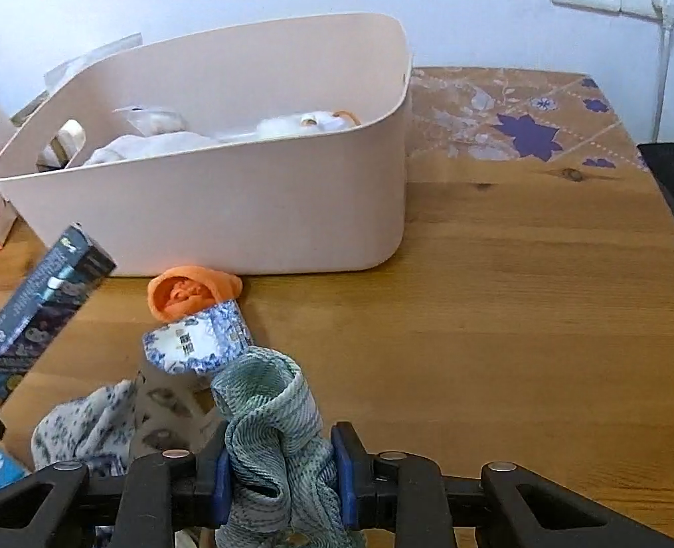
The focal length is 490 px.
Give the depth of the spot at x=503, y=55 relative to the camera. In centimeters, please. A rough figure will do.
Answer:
49
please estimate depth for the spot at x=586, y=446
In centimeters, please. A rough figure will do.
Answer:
21
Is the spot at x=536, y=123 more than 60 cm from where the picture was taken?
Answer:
no
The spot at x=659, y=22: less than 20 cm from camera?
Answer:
no
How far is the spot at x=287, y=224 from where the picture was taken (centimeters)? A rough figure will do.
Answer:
28
